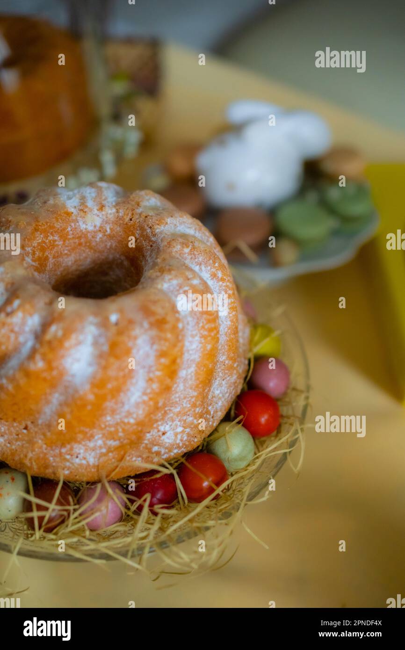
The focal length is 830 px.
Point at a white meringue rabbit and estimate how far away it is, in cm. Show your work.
Pixel: (260, 155)
Endpoints: (204, 190), (321, 118)
Apparent size = √((321 − 204)² + (190 − 118)²) = 137 px
Physical size ≈ 10.2 cm
Distance from the camera = focal length × physical size ÷ apparent size = 830 × 10.2 ÷ 137 = 61.8 cm
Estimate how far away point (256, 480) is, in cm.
44.8
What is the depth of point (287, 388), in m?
0.489
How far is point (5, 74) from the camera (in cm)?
61.3
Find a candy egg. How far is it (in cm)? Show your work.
Pixel: (232, 445)
Endpoints: (218, 425), (245, 466)
Apparent size = √((245 − 218)² + (466 − 425)²) = 49 px
Physical size ≈ 2.7 cm
Distance from the camera = focal length × physical size ÷ apparent size = 830 × 2.7 ÷ 49 = 45.7 cm
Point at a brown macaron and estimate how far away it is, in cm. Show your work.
Pixel: (243, 228)
Endpoints: (215, 233), (271, 225)
Apparent size = √((271 − 215)² + (233 − 225)²) = 57 px
Physical size ≈ 4.1 cm
Distance from the camera = focal length × physical size ÷ apparent size = 830 × 4.1 ÷ 57 = 59.7 cm
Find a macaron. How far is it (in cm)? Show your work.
Pixel: (304, 222)
Endpoints: (276, 214), (331, 230)
Apparent size = √((331 − 276)² + (230 − 214)²) = 57 px
Physical size ≈ 4.2 cm
Distance from the camera = focal length × physical size ÷ apparent size = 830 × 4.2 ÷ 57 = 61.2 cm
